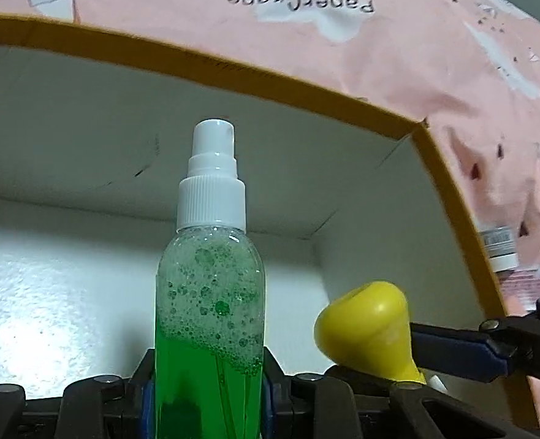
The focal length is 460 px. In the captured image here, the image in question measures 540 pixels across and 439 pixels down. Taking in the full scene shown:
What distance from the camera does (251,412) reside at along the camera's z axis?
0.12m

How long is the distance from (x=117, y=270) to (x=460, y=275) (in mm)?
163

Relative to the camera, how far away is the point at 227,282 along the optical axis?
0.12 meters

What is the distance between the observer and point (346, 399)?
9.3cm

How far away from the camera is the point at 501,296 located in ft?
0.56

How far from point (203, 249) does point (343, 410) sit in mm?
57

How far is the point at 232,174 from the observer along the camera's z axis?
5.56 inches

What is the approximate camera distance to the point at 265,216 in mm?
266

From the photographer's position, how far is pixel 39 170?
0.655 ft

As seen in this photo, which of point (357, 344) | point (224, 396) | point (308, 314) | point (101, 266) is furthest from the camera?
point (308, 314)

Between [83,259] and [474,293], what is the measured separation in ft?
0.60

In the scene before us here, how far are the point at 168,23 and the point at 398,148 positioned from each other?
0.780 ft

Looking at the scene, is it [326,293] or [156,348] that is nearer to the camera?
[156,348]

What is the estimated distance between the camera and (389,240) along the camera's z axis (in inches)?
9.12

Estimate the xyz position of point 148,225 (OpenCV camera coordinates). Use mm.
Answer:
(-66, 3, 244)

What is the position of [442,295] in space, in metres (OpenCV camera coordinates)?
(0.078, 0.033, 0.195)

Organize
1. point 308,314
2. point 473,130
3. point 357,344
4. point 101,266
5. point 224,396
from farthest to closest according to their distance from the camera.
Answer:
point 473,130 → point 308,314 → point 101,266 → point 357,344 → point 224,396

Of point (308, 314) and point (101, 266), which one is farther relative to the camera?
point (308, 314)

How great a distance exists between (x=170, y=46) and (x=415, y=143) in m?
0.13

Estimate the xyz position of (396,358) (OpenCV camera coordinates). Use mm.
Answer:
(48, 50, 160)

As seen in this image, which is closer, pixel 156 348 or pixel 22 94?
pixel 156 348

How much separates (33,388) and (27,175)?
0.10 m

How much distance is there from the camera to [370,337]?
0.513 ft
